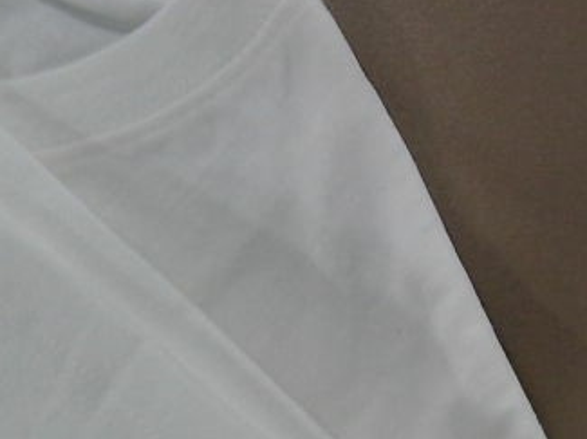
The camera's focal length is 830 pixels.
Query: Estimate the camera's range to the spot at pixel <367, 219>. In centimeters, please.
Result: Somewhere near 20.1 cm.
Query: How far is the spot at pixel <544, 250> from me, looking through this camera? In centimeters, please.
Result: It's 19.3 cm away.
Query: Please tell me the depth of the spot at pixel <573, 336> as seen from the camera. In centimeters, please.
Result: The camera is 19.0 cm from the spot at pixel <573, 336>.
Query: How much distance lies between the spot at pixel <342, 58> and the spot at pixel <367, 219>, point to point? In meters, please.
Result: My estimate is 0.040 m.
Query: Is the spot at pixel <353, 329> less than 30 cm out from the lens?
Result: Yes
